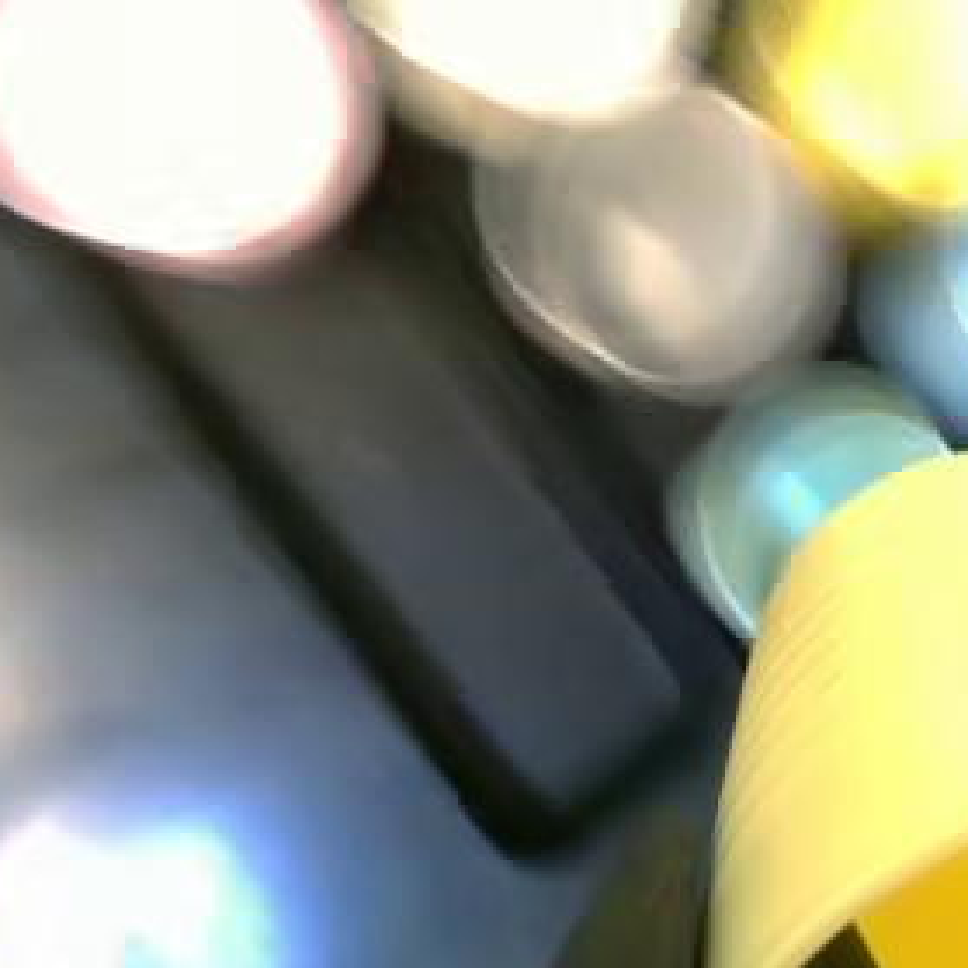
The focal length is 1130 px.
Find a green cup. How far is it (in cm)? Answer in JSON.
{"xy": [792, 487], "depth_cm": 29.5}
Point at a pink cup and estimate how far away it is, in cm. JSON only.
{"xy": [140, 91], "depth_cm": 25.1}
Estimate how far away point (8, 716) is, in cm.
31.7
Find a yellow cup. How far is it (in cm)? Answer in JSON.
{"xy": [907, 74], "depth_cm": 30.2}
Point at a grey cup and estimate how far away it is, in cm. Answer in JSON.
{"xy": [664, 237], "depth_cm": 29.9}
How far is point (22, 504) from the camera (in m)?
0.318
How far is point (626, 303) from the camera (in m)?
0.303
